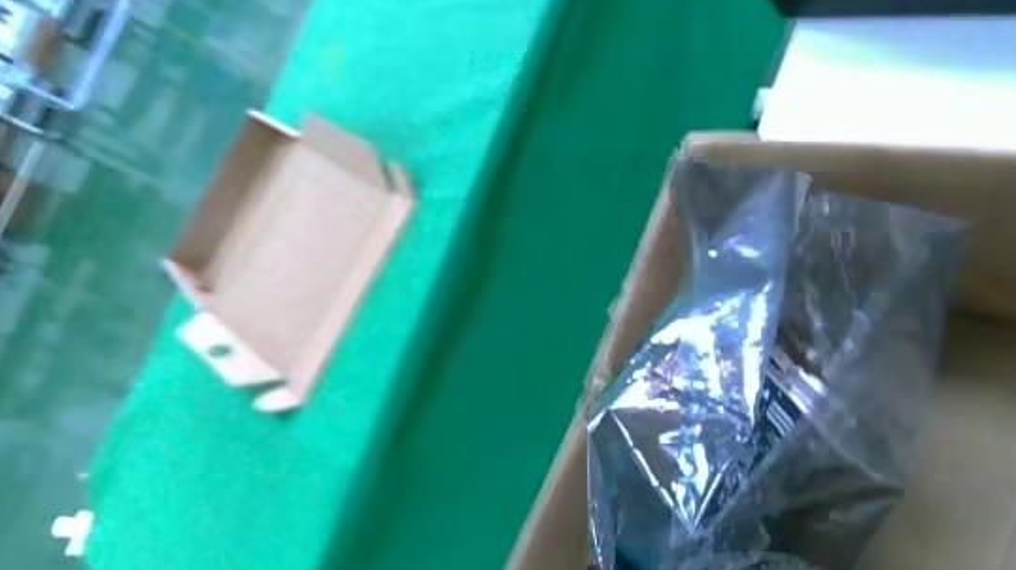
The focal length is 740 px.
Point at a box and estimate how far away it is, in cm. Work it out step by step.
Location: (287, 238)
Opposite edges: (213, 368), (346, 134)
Size in pixels = √((346 − 213)² + (368 − 134)²) = 269 px
Actual size ≈ 29.4 cm
Depth = focal length × actual size ÷ size in pixels = 740 × 29.4 ÷ 269 = 80.9 cm
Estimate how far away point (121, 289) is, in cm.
396.2
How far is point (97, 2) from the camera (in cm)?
587.3
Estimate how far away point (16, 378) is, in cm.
452.1
